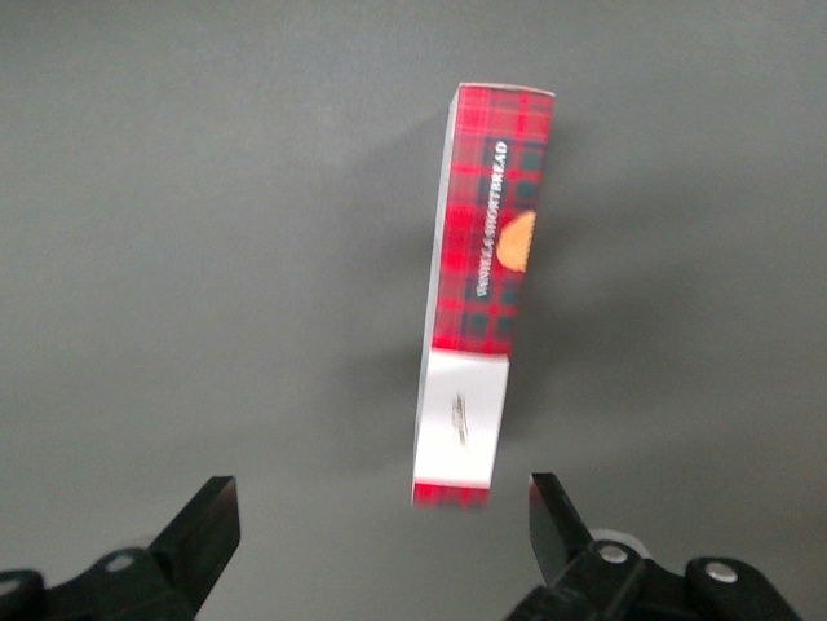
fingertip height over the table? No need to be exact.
0.18 meters.
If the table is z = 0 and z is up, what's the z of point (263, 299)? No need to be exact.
0.00 meters.
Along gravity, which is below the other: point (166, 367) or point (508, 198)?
Point (166, 367).
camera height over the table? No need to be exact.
0.32 meters.
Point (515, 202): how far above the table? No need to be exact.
0.10 meters.
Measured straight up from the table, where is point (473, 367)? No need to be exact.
0.10 meters.
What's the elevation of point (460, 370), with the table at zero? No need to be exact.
0.10 meters.
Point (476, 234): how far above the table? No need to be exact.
0.10 meters.
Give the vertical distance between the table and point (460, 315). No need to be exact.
0.10 meters.
